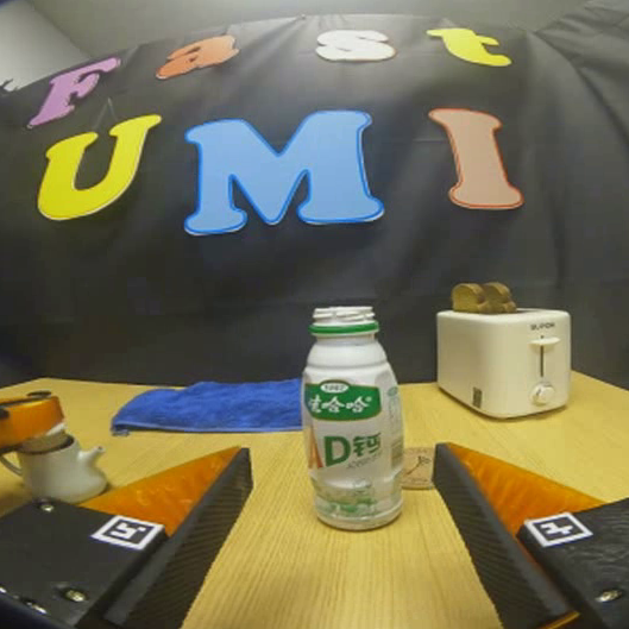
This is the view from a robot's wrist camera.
> In which direction, leftward or rightward from the camera, would a sideways sweep of the bottle seen at <351, 398> bring it into contact with the white toaster?
rightward
> Once the image is turned upside down by a half-turn rotation, is the bottle seen at <351, 398> on the left or right of the white toaster?
right
> Would the blue cloth seen at <208, 408> appear on the right or left if this photo were shown mirrored?
right
> Using a depth slice that isolates whichever of the bottle seen at <351, 398> and the white toaster is nearer, would the slice exclude the white toaster?
yes
> Switching sharp focus from the bottle seen at <351, 398> to the white toaster, should the focus distance move nearer or farther?
farther
> Which way should the blue cloth seen at <208, 408> be pushed to move it toward the middle of the photo, left or right?
right
